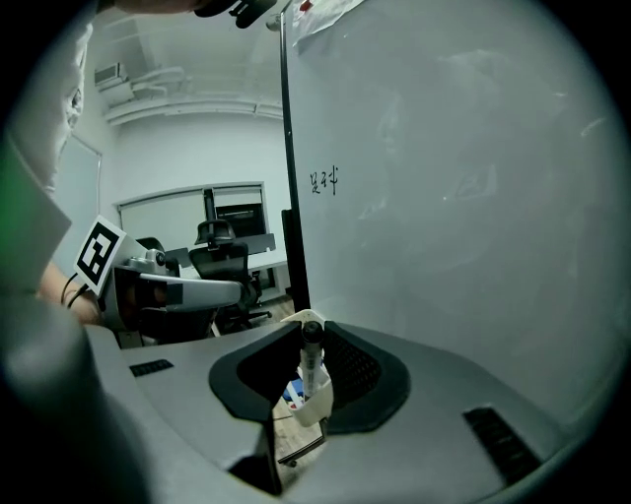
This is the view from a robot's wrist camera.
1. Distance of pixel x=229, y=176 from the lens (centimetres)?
Around 179.2 cm.
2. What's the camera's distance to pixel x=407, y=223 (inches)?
Around 3.7 in.
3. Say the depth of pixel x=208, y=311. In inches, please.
Around 5.1 in.
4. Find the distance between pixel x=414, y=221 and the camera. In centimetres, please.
Around 9.0 cm.
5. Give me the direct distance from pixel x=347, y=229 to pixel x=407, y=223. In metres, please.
Around 0.059 m.
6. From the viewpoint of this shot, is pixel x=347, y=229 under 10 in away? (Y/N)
Y.
